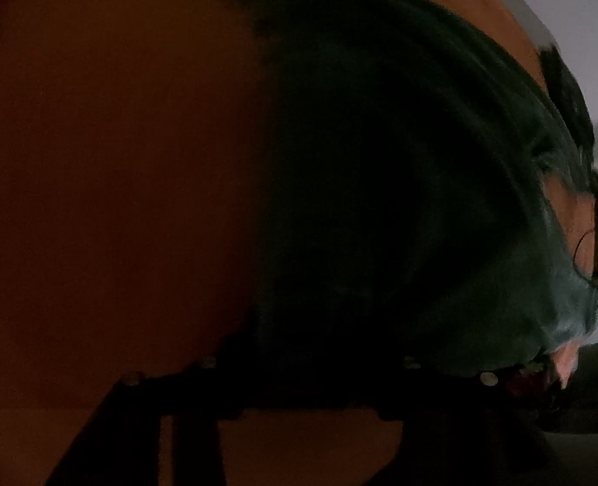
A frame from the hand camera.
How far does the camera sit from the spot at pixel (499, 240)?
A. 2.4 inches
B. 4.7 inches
B. 4.7 inches
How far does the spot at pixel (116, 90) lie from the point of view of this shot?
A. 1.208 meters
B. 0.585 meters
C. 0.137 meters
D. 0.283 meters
C. 0.137 meters
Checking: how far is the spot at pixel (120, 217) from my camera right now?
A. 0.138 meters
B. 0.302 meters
A. 0.138 meters
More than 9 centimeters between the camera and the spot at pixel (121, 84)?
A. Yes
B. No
A. Yes
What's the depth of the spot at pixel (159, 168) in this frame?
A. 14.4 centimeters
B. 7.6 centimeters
A. 14.4 centimeters
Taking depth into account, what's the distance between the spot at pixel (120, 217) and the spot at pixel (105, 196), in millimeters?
19 millimeters.
